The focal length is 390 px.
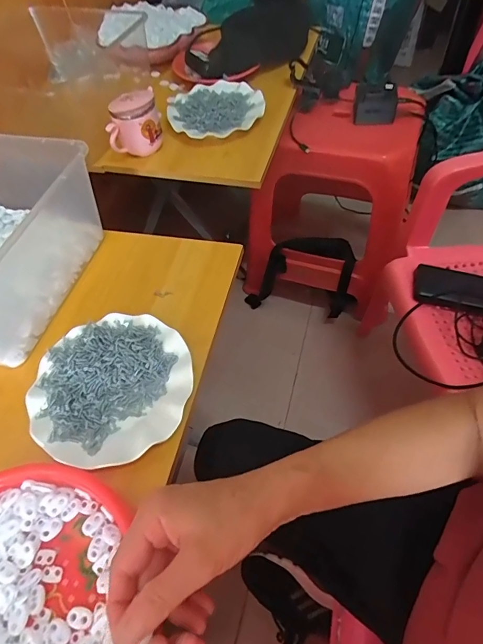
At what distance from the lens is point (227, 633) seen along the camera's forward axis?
0.79 metres

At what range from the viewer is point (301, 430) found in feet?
3.00

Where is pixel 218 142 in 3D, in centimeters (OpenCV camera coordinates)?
(-4.0, -31.3, 68.5)

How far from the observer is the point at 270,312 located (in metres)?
1.10

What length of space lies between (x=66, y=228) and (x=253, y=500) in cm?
47.3

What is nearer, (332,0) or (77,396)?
(77,396)

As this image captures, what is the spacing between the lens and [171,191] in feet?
3.17

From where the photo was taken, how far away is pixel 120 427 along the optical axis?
43.7cm

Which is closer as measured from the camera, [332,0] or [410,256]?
[410,256]

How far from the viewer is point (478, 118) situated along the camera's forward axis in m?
1.00

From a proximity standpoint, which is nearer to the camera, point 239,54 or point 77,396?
point 77,396

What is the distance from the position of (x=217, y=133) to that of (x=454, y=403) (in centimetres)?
58.9

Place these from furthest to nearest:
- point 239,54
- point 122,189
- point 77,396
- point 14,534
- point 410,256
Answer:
point 122,189, point 239,54, point 410,256, point 77,396, point 14,534

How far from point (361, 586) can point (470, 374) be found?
0.38 metres

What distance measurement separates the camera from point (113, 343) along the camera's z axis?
476mm

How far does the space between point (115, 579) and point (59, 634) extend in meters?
0.15

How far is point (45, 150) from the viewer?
52.5 cm

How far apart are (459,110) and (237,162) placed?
27.90 inches

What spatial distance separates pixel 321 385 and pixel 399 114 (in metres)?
0.59

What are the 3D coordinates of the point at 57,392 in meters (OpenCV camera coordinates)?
(-0.209, 0.081, 0.449)

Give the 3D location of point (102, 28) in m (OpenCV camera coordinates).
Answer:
(-0.290, -0.612, 0.822)

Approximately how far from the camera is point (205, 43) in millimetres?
828

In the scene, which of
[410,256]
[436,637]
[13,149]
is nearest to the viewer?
[436,637]
